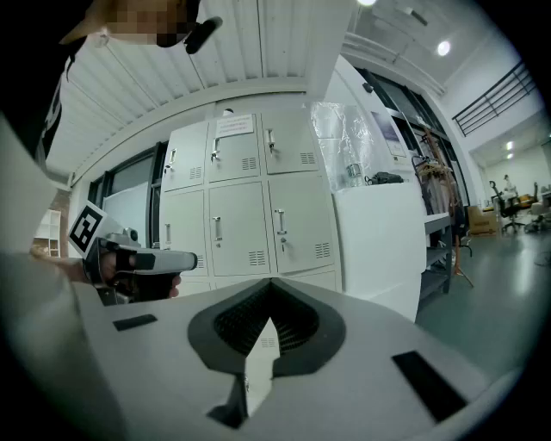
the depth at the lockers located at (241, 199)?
581 millimeters from the camera.
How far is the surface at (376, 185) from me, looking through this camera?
Close to 514 millimeters.
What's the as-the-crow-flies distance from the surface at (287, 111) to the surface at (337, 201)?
Roughly 607 millimeters.
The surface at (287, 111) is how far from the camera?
About 648 millimeters from the camera.
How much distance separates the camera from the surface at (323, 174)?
Roughly 598 millimeters.
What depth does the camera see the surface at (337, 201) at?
It's 567 millimeters away.
